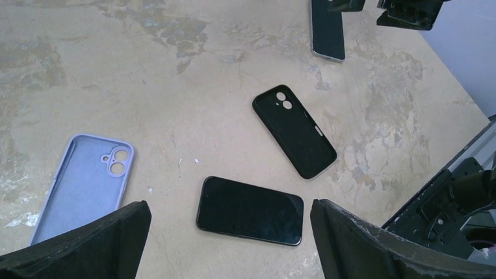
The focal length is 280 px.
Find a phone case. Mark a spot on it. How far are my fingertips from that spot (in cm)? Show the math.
Where the fingertips would meet: pixel (231, 206), depth ≈ 14.8 cm
Phone case: pixel (309, 151), depth ≈ 43.4 cm
Forward = object depth - fingertip depth = 43.4 - 14.8 = 28.6 cm
Right of the fingertips ≈ 10.7 cm
Down from the fingertips ≈ -3.7 cm
Distance = sqrt(forward^2 + right^2 + down^2) = sqrt(28.6^2 + 10.7^2 + (-3.7)^2) = 30.8 cm
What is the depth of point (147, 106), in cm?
38.3
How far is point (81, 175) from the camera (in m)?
0.33
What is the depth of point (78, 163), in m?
0.33
